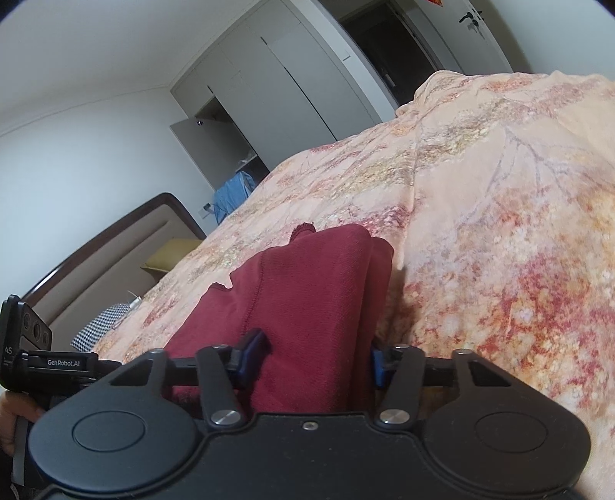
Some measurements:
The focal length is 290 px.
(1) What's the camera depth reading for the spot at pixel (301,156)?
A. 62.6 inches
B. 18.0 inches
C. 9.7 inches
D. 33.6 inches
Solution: A
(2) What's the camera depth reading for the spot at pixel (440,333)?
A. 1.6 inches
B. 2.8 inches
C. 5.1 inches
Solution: C
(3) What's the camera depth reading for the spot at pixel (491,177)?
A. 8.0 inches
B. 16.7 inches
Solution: A
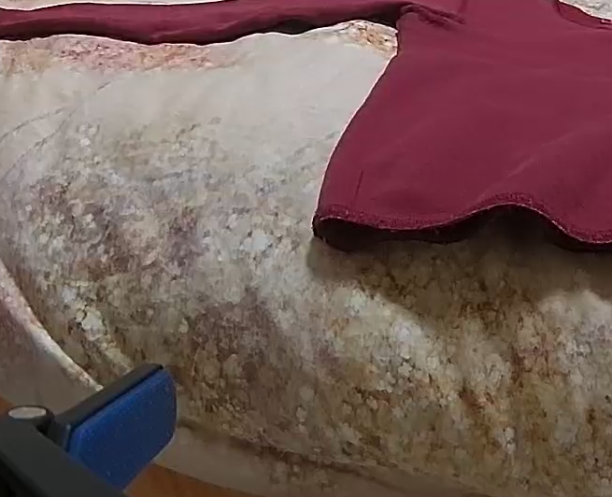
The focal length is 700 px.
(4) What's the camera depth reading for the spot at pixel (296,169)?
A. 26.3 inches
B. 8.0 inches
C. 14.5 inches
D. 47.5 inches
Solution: C
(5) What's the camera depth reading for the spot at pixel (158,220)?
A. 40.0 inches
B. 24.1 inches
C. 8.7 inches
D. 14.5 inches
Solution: D
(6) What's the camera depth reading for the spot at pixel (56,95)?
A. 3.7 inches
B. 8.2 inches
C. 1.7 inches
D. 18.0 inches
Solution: D
